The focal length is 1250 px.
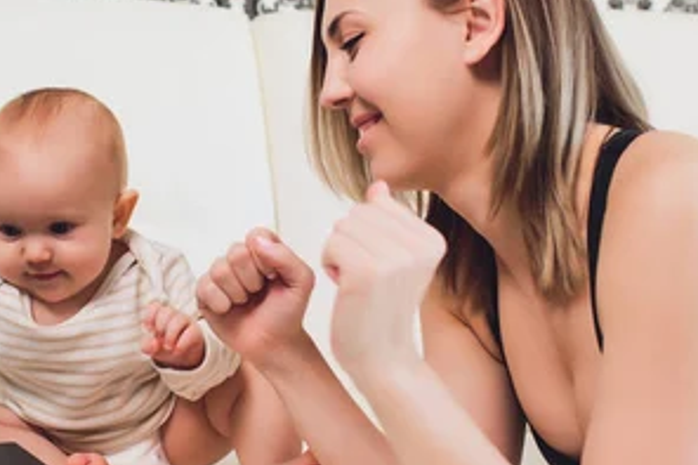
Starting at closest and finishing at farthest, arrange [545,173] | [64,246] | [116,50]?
[545,173], [64,246], [116,50]

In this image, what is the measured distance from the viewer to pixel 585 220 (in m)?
1.09

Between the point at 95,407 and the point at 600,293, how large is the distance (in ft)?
2.20

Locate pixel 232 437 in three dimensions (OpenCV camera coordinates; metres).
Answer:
(-0.13, 0.23, 1.42)

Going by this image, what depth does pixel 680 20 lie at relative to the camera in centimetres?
194

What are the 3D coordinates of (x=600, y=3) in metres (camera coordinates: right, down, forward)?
(0.43, -0.40, 2.20)

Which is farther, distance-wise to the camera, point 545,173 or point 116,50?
point 116,50

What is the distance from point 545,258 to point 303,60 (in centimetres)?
74

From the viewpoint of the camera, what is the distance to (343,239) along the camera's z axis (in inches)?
34.7

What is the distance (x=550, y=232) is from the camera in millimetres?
1098

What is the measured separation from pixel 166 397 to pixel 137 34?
1.68ft

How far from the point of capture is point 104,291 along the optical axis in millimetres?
1430

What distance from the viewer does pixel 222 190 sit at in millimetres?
1615

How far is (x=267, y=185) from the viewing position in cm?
166

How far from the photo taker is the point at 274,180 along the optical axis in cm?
169

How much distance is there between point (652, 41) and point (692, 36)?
0.08 meters

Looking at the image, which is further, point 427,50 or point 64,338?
point 64,338

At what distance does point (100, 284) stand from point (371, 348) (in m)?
0.63

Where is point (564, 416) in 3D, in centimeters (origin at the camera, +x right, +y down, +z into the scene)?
(20, 17, 121)

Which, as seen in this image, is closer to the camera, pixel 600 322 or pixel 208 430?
pixel 600 322

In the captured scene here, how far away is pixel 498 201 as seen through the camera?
3.73 ft

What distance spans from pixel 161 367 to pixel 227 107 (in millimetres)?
459

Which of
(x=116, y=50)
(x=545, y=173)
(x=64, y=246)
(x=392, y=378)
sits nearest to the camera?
(x=392, y=378)
